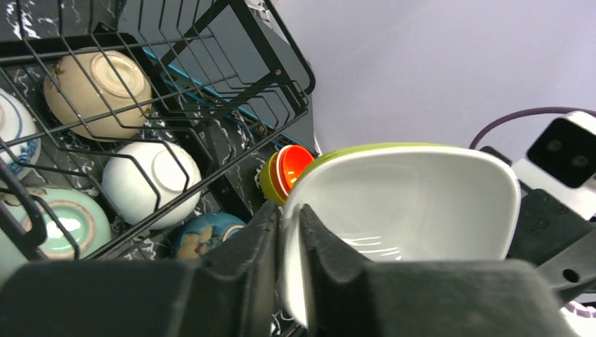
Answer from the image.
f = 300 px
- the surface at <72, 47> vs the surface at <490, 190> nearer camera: the surface at <490, 190>
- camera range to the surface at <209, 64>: 54.1 centimetres
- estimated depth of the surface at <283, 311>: 53.2 centimetres
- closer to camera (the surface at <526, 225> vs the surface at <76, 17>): the surface at <526, 225>
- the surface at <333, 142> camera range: 84.0 centimetres
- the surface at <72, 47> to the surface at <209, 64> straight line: 22.3 centimetres
